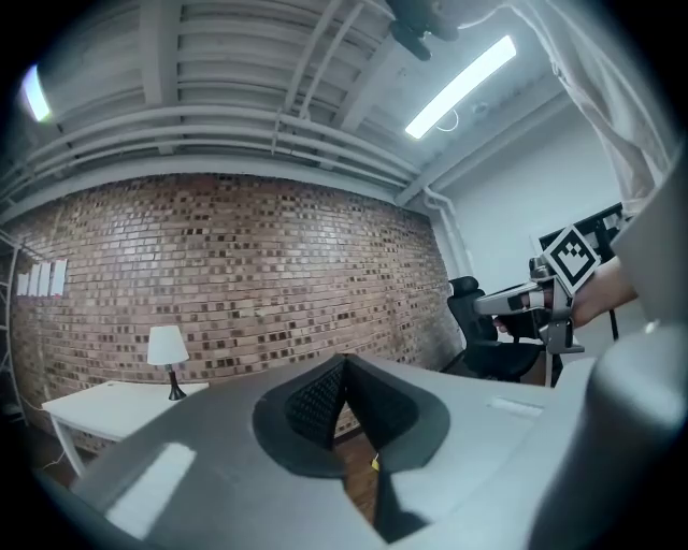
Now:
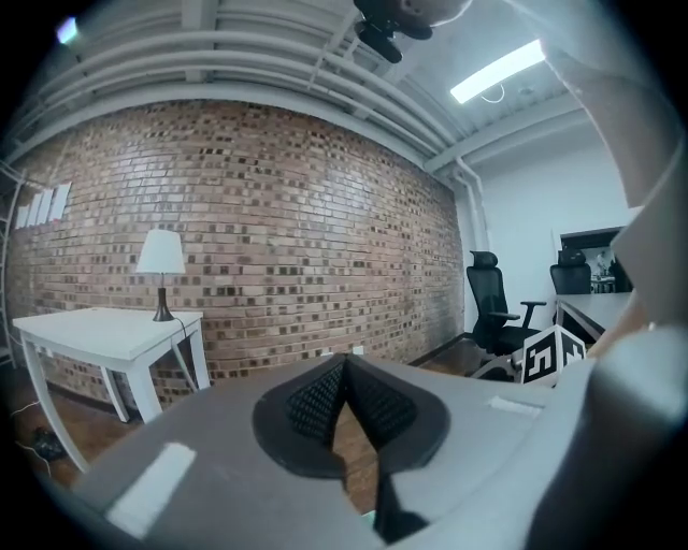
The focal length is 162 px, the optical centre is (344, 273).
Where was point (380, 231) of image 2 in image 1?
[359, 279]
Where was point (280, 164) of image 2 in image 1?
[256, 236]
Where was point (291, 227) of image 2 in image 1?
[275, 295]
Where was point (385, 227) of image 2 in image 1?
[364, 273]
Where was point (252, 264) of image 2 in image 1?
[244, 336]
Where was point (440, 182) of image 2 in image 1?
[413, 211]
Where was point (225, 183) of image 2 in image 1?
[209, 263]
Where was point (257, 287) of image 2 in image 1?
[252, 355]
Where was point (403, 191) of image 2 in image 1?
[377, 233]
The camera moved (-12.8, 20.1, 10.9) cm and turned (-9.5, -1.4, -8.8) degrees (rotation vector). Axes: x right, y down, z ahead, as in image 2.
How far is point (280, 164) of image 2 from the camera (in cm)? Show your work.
In image 1: (256, 236)
Lens distortion: too large to triangulate
Estimated depth ≈ 96.9 cm
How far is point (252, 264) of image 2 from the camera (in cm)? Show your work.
In image 1: (244, 336)
Lens distortion: too large to triangulate
Estimated depth ≈ 86.9 cm
